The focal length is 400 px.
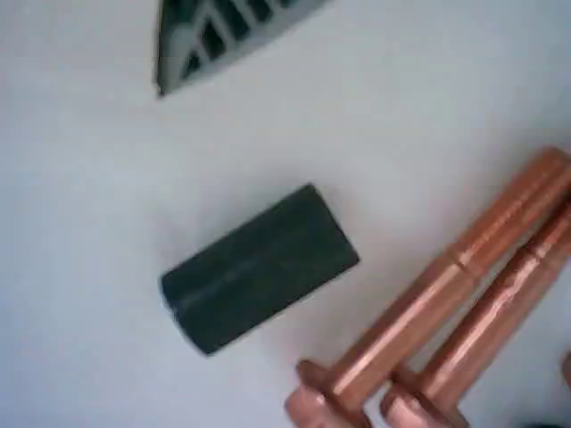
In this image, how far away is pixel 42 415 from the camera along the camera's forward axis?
0.15m

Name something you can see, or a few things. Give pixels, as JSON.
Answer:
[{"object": "black sleeve", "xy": [260, 268]}]
